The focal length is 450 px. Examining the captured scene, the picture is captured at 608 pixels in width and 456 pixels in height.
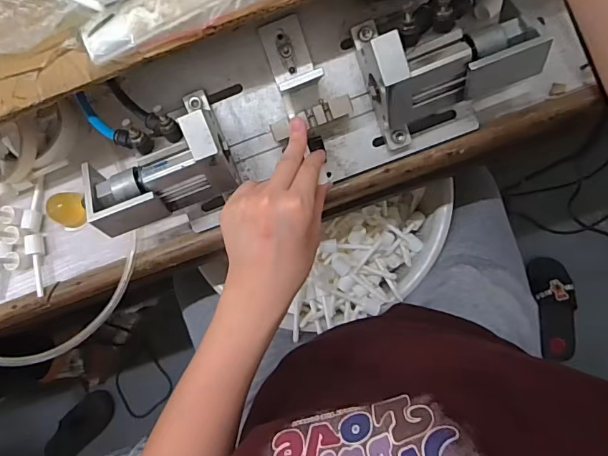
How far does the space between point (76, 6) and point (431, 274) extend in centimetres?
47.5

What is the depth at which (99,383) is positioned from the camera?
3.719 feet

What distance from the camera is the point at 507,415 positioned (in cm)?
28.0

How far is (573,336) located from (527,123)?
866 mm

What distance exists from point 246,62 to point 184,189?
0.127m

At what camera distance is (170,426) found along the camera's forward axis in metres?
0.337

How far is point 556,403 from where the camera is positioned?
26.2cm

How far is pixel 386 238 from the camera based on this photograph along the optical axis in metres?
0.620

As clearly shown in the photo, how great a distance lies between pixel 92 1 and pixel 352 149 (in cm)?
24.4

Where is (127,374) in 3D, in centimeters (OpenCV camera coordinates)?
(-47.6, 38.9, 116.1)

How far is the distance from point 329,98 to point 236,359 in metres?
0.241

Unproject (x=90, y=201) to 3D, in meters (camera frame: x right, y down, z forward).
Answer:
(-0.183, -0.023, 0.366)

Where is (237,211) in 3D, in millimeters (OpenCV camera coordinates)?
(-50, -13, 327)

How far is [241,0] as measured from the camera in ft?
0.990

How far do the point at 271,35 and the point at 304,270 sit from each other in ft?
0.684

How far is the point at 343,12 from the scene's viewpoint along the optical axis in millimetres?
393

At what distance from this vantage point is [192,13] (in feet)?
0.997

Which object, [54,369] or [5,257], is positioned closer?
[5,257]

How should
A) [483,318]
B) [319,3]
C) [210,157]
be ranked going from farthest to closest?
[483,318], [319,3], [210,157]

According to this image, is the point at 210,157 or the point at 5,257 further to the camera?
the point at 5,257

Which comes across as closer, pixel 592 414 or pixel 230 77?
pixel 592 414

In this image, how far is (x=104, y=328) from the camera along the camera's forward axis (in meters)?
1.104

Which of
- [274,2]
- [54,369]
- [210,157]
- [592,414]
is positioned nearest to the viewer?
[592,414]
